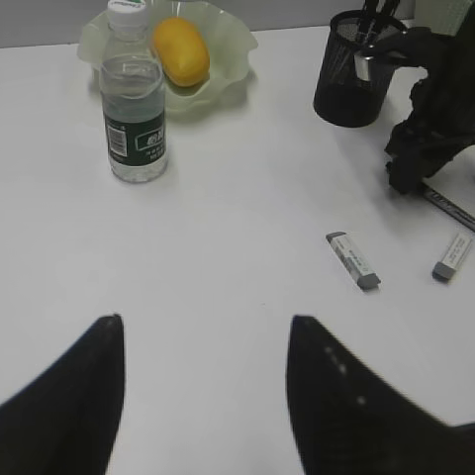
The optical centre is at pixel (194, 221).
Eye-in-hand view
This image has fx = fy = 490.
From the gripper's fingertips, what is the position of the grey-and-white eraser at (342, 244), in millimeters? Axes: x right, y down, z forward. (130, -11, 313)
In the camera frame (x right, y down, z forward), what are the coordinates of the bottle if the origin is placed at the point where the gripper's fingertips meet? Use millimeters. (-55, -153, 287)
